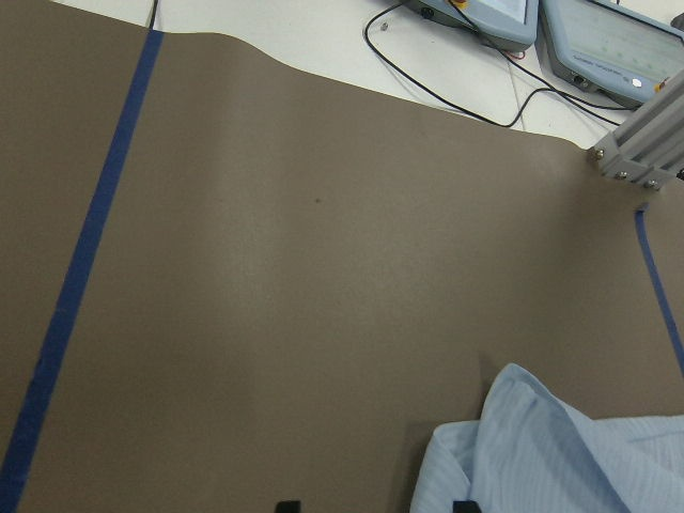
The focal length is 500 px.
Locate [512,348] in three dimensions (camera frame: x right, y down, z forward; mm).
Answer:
(105, 55, 307)

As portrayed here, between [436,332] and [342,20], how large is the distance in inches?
17.64

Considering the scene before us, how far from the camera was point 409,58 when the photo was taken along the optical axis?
0.60m

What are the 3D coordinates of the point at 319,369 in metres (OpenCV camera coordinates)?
(-0.012, 0.057, 0.260)

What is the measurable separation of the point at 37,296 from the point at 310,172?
0.17 meters

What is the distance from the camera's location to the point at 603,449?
294 millimetres

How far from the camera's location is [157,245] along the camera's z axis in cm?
26.4

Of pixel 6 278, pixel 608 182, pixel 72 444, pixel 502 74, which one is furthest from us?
pixel 502 74

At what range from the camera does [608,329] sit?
0.34 m

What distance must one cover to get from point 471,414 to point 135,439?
0.17 m

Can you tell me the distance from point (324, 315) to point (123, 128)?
0.16m

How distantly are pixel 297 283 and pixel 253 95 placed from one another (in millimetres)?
143

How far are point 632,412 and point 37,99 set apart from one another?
15.94 inches

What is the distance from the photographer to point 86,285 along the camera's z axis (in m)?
0.24

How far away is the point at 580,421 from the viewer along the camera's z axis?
0.30 meters

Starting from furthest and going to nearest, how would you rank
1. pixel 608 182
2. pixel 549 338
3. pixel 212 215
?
pixel 608 182
pixel 549 338
pixel 212 215

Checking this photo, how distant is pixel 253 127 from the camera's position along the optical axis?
0.33m

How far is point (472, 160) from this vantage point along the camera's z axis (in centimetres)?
38.3

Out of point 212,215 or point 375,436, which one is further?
point 212,215

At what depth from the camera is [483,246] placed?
34.2cm

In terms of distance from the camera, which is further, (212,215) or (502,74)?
(502,74)

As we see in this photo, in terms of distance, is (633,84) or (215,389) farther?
(633,84)

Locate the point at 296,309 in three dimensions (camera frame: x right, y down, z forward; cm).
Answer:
(-2.5, 2.7, 27.2)
